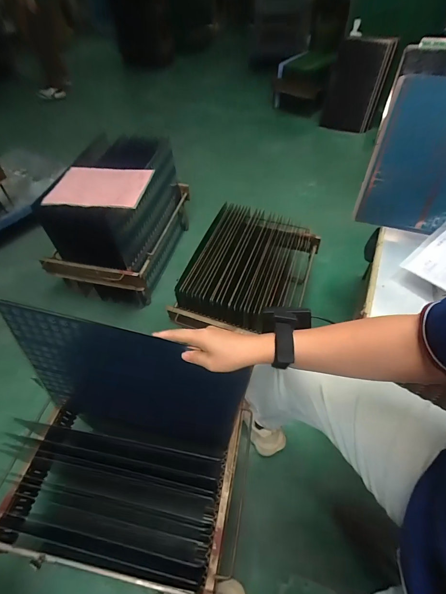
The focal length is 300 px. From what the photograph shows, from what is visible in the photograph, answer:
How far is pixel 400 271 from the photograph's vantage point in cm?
60.5

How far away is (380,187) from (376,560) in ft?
2.769

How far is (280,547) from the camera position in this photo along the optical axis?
0.735m

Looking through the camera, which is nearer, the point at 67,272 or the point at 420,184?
the point at 420,184

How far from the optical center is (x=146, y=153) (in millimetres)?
1177

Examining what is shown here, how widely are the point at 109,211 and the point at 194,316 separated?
0.401 m

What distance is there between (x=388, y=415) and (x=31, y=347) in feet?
2.039

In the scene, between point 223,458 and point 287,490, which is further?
point 287,490

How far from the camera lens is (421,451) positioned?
17.60 inches

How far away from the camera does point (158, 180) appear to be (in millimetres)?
1184

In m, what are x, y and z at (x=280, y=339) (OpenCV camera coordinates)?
(0.076, 0.056, 0.398)

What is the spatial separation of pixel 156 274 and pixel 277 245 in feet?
1.656

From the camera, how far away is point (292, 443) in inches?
34.29

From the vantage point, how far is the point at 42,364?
0.574 metres

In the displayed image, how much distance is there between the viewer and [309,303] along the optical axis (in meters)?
1.258

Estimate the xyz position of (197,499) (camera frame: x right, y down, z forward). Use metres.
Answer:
(-0.053, 0.416, 0.617)

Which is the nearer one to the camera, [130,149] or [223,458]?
[223,458]

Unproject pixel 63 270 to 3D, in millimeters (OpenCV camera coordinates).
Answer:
(-568, -96, 1063)

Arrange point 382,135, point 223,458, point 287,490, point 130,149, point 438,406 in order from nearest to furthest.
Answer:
1. point 438,406
2. point 382,135
3. point 223,458
4. point 287,490
5. point 130,149

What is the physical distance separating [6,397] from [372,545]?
1.103 metres

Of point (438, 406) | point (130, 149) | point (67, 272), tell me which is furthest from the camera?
point (130, 149)

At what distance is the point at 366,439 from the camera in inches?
18.75

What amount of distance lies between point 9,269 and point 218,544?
1.215 metres
